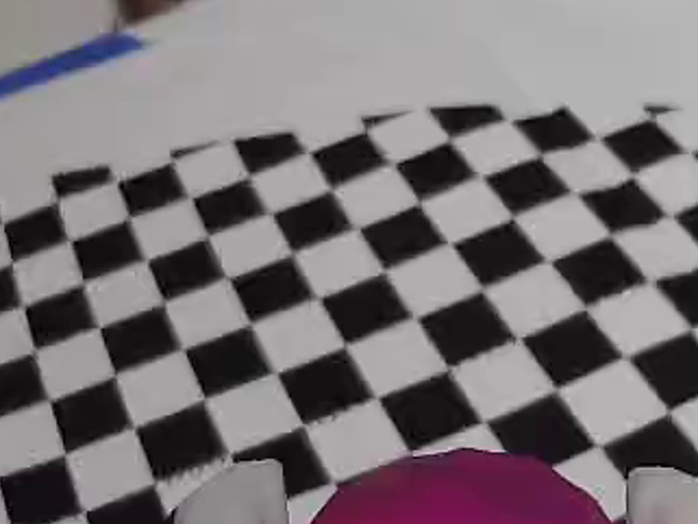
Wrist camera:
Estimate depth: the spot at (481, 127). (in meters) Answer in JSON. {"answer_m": 0.381}
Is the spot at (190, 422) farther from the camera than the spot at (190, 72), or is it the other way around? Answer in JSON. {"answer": "spot at (190, 72)"}
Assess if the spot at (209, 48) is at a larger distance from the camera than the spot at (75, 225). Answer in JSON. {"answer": true}
